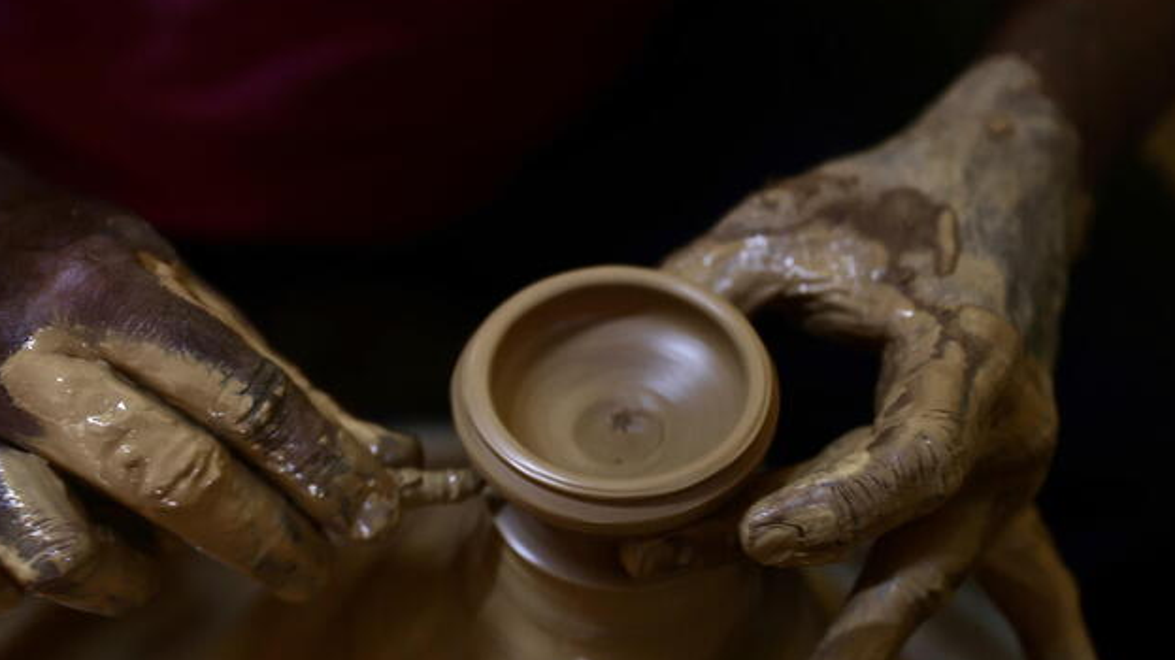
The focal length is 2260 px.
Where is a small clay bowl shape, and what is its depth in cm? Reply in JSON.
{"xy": [613, 398], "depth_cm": 56.5}
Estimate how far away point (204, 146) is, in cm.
74.8
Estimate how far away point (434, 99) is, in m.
0.756
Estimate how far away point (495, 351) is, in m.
0.551
